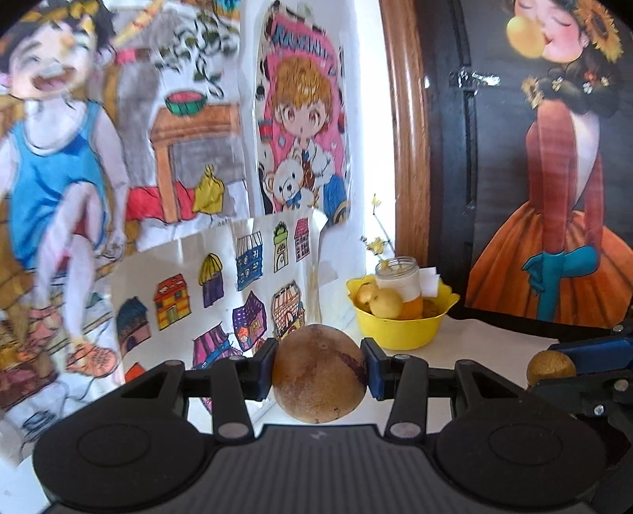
- Estimate depth: the spot at pixel (342, 95). Answer in centimetres. Tell me briefly.
- Estimated at 47.1 cm.
- What's the depth of the spot at pixel (121, 295) in this frame (centimetres)? Tell me briefly.
- Close to 19.9 cm.
- Any idea how far the spot at pixel (359, 266) is from the spot at pixel (124, 76) (centimetres)? Tell me briefly.
- Best guess: 56.1 cm.
- Which is the closer of the two, the spot at pixel (360, 201) or the spot at pixel (124, 76)? Tell me briefly.
- That's the spot at pixel (124, 76).
- How far back from the lens is the spot at pixel (518, 146) (centimetres)? Tell me briefly.
- Close to 58.5 cm.
- The spot at pixel (359, 266) closer than 80 cm to the lens? Reply YES or NO.
- YES
